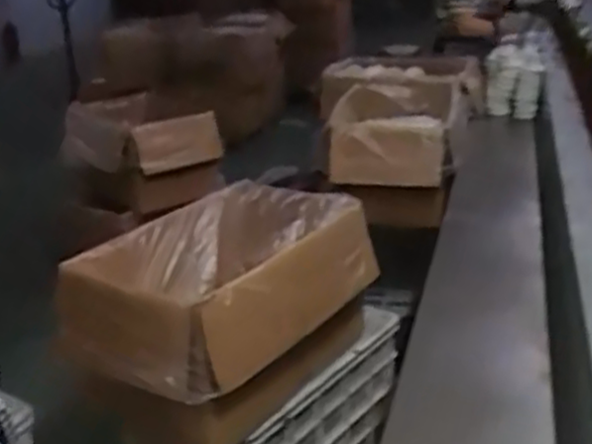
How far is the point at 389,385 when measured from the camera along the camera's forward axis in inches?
84.11

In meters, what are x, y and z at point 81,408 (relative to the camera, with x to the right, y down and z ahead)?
(-0.604, 0.527, 2.132)

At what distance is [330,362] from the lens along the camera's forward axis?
72.32 inches

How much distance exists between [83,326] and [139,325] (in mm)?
169

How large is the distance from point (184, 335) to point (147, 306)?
0.094 metres

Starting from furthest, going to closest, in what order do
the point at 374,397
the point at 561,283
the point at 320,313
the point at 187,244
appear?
the point at 374,397 → the point at 187,244 → the point at 320,313 → the point at 561,283

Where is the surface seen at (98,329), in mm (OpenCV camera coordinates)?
(-395, 215, 1511)

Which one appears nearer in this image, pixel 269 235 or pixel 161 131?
pixel 269 235

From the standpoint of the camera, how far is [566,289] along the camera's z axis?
3.156 ft

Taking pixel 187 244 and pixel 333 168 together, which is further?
pixel 333 168

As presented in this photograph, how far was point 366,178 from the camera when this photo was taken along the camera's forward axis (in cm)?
244.7

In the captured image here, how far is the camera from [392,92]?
2777mm

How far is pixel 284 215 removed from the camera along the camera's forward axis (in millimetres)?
1907

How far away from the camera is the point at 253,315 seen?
60.83 inches

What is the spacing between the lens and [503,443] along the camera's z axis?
2.129 m

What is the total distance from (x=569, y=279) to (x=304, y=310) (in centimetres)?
79.1

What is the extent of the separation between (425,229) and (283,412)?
39.91 inches

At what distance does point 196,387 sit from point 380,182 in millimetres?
1184

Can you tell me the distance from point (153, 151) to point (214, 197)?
3.060 ft

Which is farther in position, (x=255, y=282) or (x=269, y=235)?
(x=269, y=235)

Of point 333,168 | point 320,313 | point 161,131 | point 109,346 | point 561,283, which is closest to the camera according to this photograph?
point 561,283

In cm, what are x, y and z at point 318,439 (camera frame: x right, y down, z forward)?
(5.7, 53.9, 186.8)

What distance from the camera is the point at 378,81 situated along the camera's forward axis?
9.445 ft
